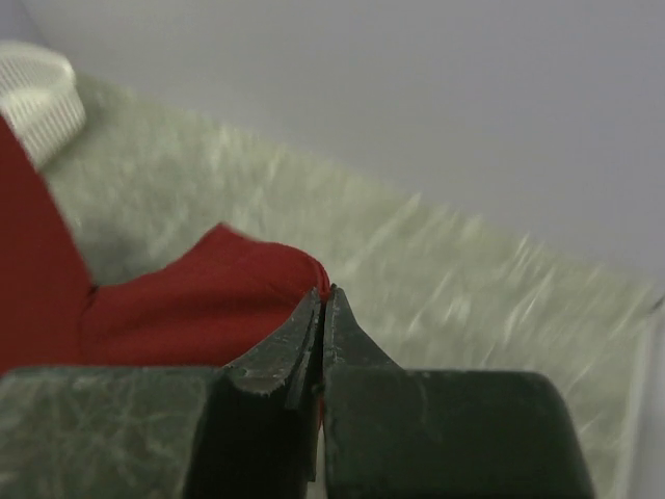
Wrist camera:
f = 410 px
Depth check: is point 137,62 in front of point 392,242 from the camera's point of view? Yes or no?
No.
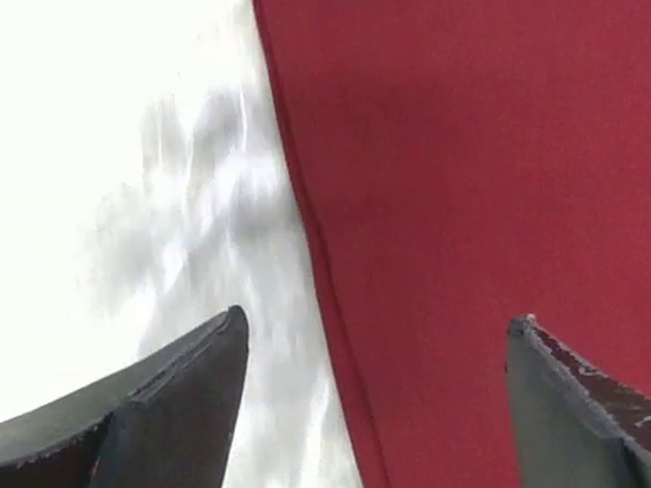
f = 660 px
Depth check: is point 161,472 in front of point 626,129 from the camera's point of view? Yes or no?
Yes.
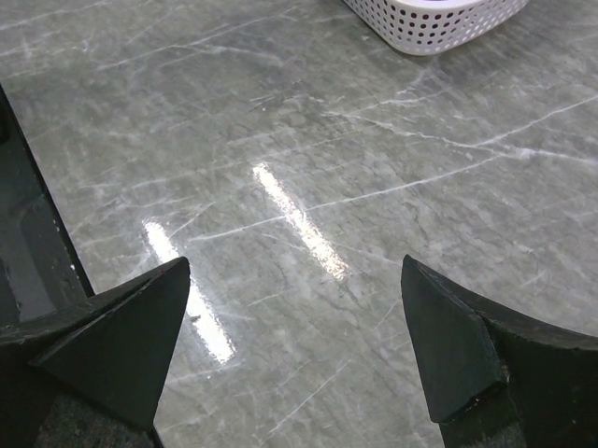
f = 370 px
Depth check: is point 49,17 in front of point 240,107 from the camera's point of view? Yes or no?
No.
